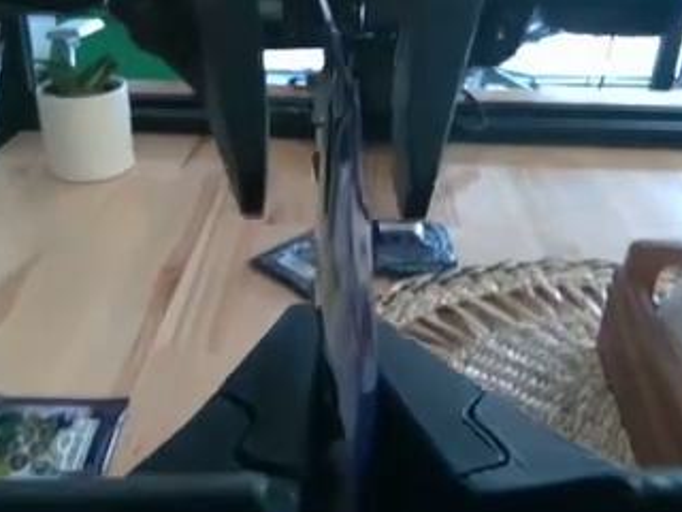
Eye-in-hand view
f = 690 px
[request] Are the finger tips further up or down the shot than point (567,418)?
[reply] Up.
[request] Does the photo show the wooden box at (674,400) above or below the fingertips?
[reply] Below.
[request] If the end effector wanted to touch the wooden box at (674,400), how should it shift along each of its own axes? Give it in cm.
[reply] Right 14.7 cm, then down 10.7 cm, then forward 13.1 cm.
